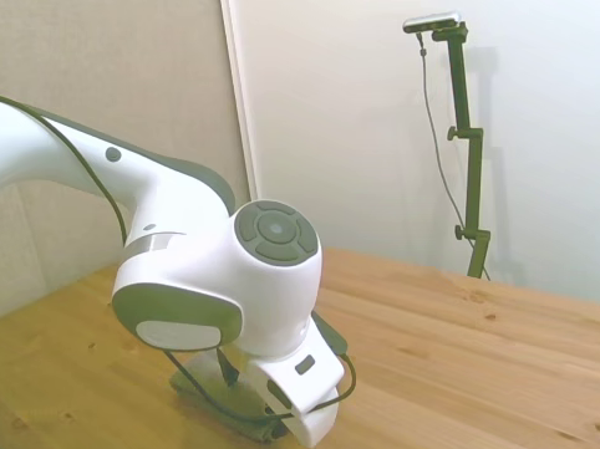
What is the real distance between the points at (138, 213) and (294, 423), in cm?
26.5
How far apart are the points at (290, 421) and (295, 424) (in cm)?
0.8
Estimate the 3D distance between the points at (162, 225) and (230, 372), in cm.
28.2
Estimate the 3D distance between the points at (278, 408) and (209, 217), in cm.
22.6
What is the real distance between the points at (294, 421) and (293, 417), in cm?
0.5
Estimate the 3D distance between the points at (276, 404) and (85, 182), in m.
0.299
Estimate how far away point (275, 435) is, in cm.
57.3
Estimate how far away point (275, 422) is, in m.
0.554
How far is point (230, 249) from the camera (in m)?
0.378
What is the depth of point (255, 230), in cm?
38.1
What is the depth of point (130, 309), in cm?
38.7
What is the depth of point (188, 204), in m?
0.444
